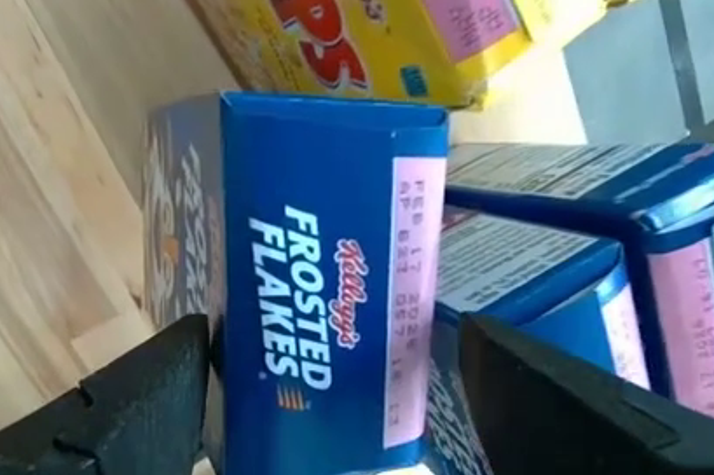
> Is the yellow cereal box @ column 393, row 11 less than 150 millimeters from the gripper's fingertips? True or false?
true
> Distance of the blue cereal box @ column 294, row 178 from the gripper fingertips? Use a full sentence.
From the end effector fingertips to the blue cereal box @ column 294, row 178 it is 3.3 centimeters.
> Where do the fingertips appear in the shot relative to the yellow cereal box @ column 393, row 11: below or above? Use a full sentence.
The fingertips appear below the yellow cereal box @ column 393, row 11 in the shot.
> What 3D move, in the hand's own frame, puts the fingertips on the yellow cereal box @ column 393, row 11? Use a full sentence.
The TCP reaches the yellow cereal box @ column 393, row 11 after a tool-frame translation of 0.9 centimeters to the right, 5.8 centimeters up and 1.9 centimeters forward.
